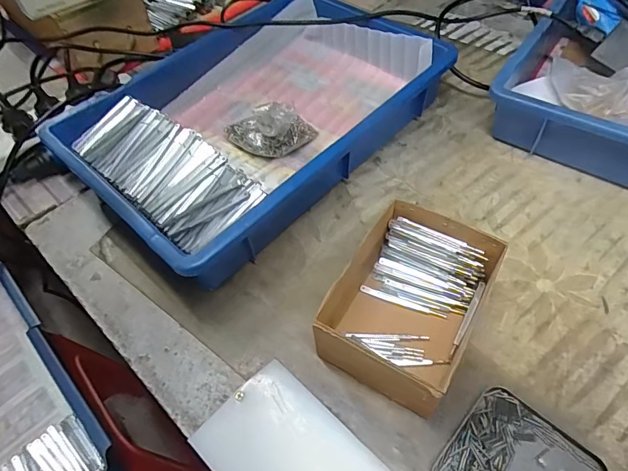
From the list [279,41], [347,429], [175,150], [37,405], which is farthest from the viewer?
[279,41]

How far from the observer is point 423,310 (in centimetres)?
40.2

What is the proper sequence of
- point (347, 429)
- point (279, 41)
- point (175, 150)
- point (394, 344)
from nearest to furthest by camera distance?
1. point (347, 429)
2. point (394, 344)
3. point (175, 150)
4. point (279, 41)

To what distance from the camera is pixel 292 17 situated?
604 millimetres

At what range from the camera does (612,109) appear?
0.453 metres

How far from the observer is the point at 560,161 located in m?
0.486

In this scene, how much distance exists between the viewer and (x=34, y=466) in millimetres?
462

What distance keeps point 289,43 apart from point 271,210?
0.362 m

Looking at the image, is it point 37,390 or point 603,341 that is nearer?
point 603,341

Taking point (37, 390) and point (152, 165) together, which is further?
point (37, 390)

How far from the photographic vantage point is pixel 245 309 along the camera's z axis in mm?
418

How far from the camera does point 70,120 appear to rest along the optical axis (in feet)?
1.574

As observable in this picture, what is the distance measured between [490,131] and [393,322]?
0.293 meters

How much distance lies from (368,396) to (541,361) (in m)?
0.156

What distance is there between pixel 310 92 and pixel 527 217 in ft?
1.053

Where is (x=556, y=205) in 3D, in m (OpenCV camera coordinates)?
(0.268, -0.034, 0.463)

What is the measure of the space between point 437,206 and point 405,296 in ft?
0.413

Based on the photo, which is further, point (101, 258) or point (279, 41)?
point (279, 41)

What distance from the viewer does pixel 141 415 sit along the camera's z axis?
0.985 m

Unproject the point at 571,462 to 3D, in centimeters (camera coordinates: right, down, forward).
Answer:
(19.6, 17.2, 32.3)

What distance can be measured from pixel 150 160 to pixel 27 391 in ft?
1.124

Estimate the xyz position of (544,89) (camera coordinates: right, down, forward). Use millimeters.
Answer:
(299, -189, 540)

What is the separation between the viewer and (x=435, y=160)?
514 millimetres
